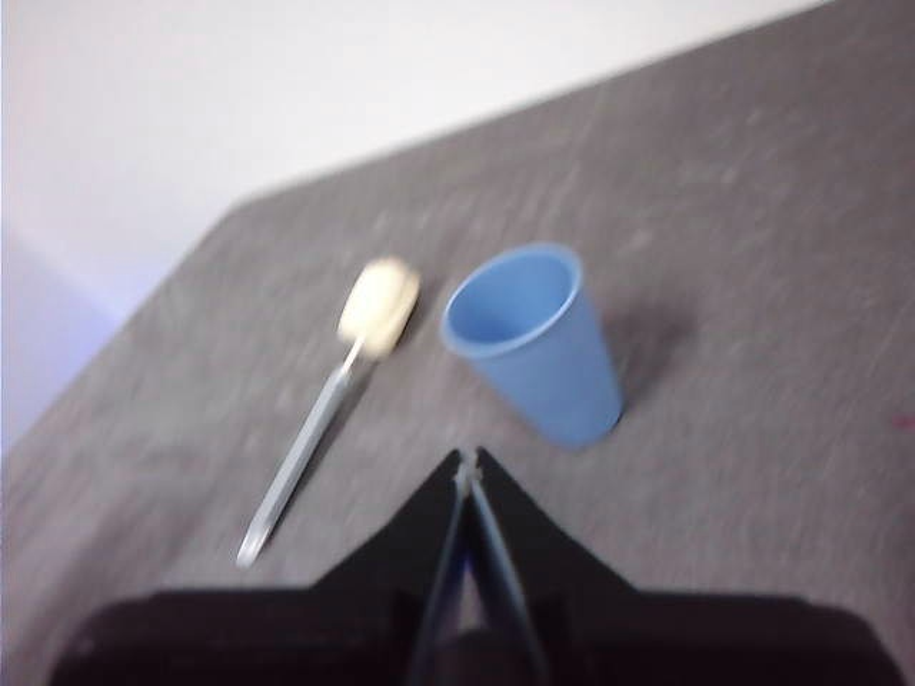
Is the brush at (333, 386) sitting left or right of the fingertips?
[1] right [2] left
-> [2] left
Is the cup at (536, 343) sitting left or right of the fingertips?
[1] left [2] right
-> [2] right
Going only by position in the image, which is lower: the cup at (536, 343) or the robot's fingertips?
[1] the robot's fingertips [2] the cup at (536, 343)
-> [1] the robot's fingertips
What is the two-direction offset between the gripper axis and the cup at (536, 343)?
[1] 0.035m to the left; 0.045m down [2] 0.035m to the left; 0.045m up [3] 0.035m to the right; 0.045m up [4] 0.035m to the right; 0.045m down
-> [4] 0.035m to the right; 0.045m down
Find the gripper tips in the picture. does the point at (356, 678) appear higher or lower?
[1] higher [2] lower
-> [2] lower
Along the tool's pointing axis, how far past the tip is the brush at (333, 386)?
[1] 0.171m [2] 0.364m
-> [2] 0.364m
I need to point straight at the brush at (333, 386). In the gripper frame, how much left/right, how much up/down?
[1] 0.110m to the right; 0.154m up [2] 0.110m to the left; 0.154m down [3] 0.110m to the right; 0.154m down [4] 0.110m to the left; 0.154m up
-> [2] 0.110m to the left; 0.154m down
